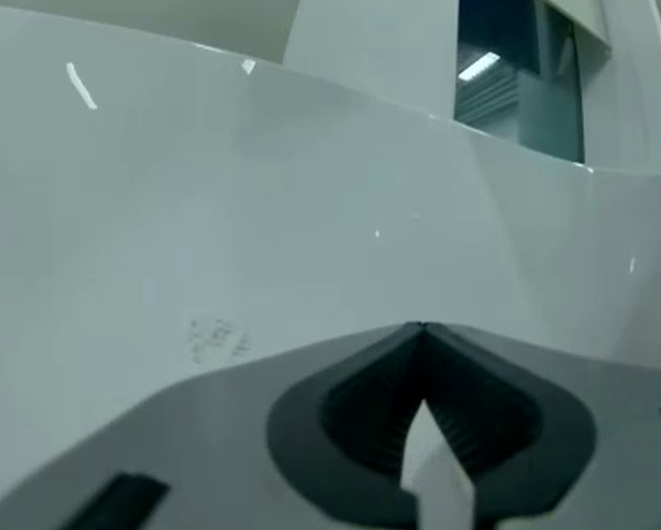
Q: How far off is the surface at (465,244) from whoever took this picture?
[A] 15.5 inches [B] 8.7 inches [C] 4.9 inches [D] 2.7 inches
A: [B]
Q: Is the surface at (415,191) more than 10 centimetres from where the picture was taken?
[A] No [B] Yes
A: [B]
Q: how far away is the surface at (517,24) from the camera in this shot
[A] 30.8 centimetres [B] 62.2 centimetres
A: [B]
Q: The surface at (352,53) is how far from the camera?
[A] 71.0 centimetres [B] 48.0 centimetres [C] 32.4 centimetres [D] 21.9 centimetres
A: [D]
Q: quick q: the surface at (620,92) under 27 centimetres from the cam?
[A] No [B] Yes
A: [A]
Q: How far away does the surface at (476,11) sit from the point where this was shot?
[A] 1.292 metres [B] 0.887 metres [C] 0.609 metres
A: [C]
